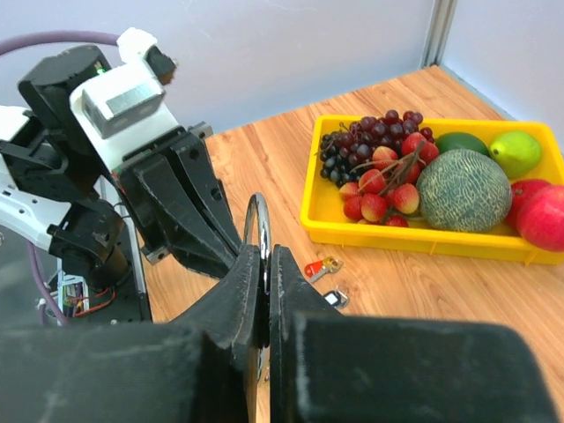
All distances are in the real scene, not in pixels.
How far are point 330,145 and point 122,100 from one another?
459mm

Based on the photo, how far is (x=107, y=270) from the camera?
51.4 cm

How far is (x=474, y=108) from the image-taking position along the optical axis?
2.479ft

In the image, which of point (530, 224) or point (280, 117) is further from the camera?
point (280, 117)

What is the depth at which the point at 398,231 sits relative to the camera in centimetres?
51.1

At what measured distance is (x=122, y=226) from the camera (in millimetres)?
502

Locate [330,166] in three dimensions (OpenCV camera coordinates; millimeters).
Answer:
(78, -73, 627)

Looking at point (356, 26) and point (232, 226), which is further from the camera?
point (356, 26)

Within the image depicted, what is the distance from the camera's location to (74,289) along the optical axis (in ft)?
1.83

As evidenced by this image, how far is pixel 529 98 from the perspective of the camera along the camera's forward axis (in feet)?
2.29

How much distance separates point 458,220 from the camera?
1.641ft

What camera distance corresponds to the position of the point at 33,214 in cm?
42.4

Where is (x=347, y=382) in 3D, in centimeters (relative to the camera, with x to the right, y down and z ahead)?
(0.5, 1.4, 3.1)

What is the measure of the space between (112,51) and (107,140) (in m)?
0.48

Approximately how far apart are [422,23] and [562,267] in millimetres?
567

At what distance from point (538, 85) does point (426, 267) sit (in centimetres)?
40.6

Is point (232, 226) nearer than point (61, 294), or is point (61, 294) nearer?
point (232, 226)
